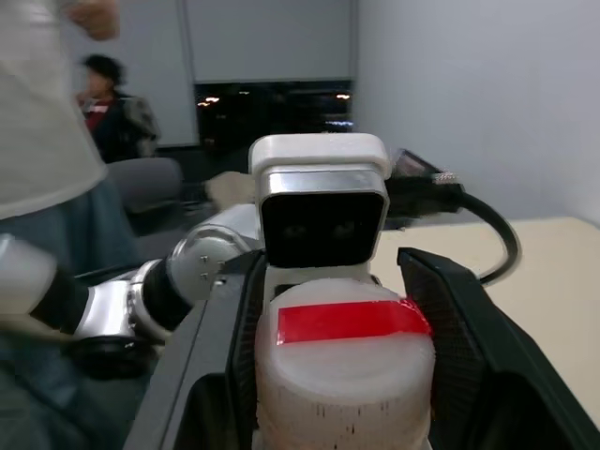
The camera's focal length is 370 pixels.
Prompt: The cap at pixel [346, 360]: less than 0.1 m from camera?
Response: yep

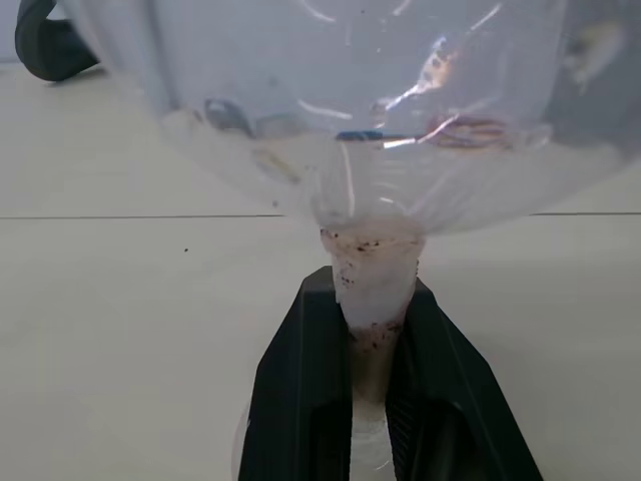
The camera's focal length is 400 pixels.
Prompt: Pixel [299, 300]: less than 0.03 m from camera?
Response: nope

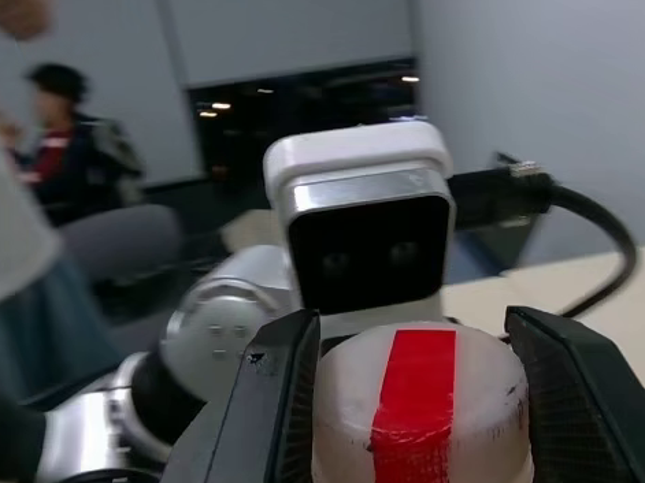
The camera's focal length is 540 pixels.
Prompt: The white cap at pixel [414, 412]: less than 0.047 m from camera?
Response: nope

